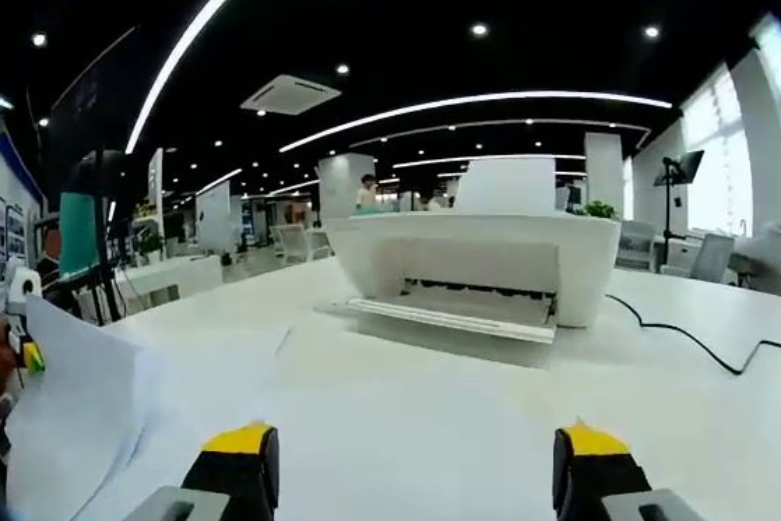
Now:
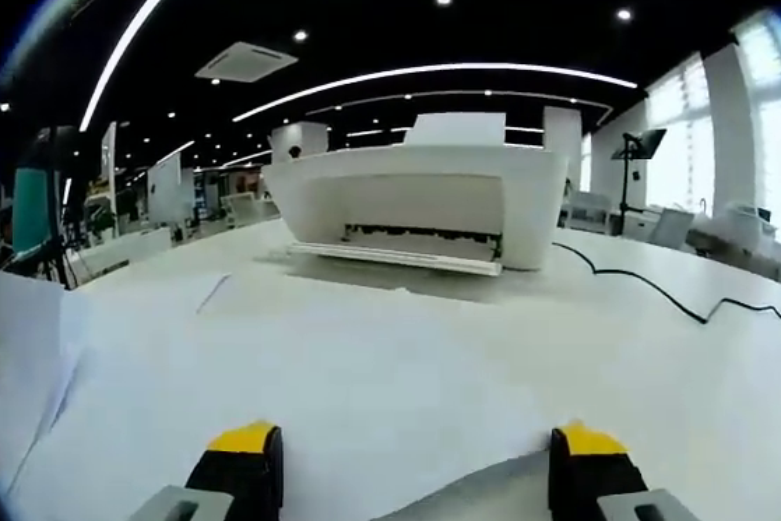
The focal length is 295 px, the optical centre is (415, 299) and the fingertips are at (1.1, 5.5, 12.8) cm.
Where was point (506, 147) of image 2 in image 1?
[563, 217]
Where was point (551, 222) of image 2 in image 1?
[602, 282]
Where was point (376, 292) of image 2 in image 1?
[440, 357]
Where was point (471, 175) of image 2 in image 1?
[530, 242]
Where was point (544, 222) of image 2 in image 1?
[596, 283]
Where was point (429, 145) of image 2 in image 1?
[487, 213]
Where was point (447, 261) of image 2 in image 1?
[508, 329]
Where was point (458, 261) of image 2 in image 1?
[518, 329]
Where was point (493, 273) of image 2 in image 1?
[550, 340]
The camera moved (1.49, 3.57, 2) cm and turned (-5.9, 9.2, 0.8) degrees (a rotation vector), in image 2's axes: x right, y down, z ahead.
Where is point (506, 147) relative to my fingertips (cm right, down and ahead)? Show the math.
Same point in image 1: (563, 217)
Lens distortion: too large to triangulate
Estimated depth ≈ 25.3 cm
Right of the camera ≈ 8.9 cm
Down from the camera ≈ -15.0 cm
From the fingertips = (right, down, depth) − fingertips = (8.9, -15.0, 25.3) − (1.1, 5.5, 12.8) = (7.8, -20.5, 12.5) cm
Is that point where the fingertips would close? no
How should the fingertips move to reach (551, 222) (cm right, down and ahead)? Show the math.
Same point in image 1: (602, 282)
Lens distortion: too large to triangulate
Estimated depth ≈ 29.8 cm
Right of the camera ≈ 15.2 cm
Down from the camera ≈ -8.6 cm
From the fingertips = (right, down, depth) − fingertips = (15.2, -8.6, 29.8) − (1.1, 5.5, 12.8) = (14.1, -14.1, 17.0) cm
Is that point where the fingertips would close? no
